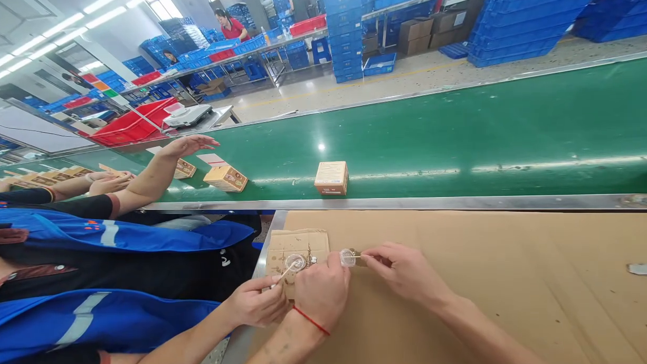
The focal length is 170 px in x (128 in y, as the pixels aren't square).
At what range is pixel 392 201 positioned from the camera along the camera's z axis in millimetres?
421

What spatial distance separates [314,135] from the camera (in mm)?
662

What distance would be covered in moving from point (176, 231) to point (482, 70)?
334.5 centimetres

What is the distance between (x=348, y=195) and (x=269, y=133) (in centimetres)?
55.6

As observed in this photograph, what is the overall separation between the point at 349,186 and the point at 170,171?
0.559 meters

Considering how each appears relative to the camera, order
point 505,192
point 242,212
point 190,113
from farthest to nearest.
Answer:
1. point 190,113
2. point 242,212
3. point 505,192

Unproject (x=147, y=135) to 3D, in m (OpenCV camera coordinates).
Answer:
(-1.354, -0.473, 1.190)

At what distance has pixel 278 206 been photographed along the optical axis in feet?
1.594

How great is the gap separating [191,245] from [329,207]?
0.454 meters

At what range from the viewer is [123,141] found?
3.922 ft

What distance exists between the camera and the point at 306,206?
461 mm

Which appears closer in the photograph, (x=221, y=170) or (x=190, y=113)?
(x=221, y=170)

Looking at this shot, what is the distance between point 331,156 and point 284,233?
349 mm

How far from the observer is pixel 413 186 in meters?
0.454

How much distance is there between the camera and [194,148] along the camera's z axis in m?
0.481

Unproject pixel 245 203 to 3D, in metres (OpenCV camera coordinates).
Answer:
(-0.256, 0.095, 0.530)

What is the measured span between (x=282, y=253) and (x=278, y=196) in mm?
216

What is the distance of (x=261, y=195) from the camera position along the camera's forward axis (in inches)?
21.30

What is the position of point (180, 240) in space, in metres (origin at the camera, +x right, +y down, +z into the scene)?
(-0.430, 0.233, 0.466)

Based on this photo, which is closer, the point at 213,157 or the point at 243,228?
the point at 213,157

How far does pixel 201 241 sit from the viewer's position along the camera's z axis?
0.518 m

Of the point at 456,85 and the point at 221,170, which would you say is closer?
the point at 221,170

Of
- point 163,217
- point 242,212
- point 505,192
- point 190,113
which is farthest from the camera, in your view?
point 190,113
